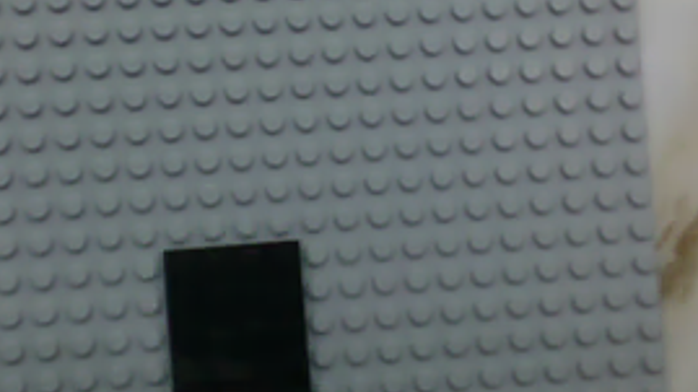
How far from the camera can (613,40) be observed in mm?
292

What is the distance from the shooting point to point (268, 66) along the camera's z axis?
0.898 ft

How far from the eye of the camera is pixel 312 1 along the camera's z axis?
10.85 inches

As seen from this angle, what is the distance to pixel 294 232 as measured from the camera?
278mm

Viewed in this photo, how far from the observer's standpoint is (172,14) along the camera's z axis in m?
0.27

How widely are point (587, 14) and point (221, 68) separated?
91 mm

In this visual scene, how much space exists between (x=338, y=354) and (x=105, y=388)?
5.5cm

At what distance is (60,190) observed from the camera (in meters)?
0.27

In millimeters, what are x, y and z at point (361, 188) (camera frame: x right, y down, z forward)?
(3, -2, 281)

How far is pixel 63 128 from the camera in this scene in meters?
0.26

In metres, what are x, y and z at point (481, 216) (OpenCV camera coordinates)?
(0.032, 0.005, 0.287)

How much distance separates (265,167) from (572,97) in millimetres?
77

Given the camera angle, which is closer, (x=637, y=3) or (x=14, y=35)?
(x=14, y=35)

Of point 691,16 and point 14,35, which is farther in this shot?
point 691,16

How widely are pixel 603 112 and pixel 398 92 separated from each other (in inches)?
2.02

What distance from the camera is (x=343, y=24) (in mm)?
278

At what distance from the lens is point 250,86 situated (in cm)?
27.3

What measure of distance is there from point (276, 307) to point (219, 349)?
1.6cm

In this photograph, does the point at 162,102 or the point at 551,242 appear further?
the point at 551,242

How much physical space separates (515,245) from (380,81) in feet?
0.17

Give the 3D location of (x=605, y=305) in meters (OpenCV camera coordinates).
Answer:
(0.062, 0.026, 0.295)
